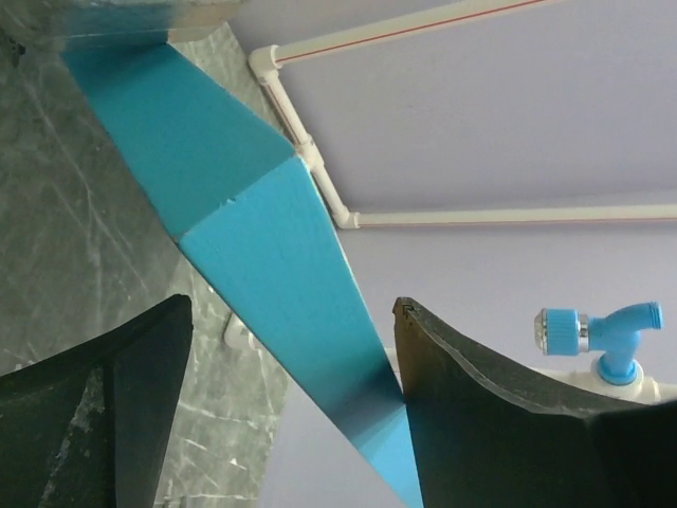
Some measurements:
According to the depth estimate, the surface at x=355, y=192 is 94 cm from the camera.
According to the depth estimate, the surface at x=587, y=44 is 59 cm from the camera.
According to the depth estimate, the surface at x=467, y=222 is 85 cm from the camera.
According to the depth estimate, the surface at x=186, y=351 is 14 cm from the camera.
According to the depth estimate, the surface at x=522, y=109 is 69 cm from the camera.
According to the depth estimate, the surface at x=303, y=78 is 73 cm from the camera.
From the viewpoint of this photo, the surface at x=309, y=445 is 72 cm away.
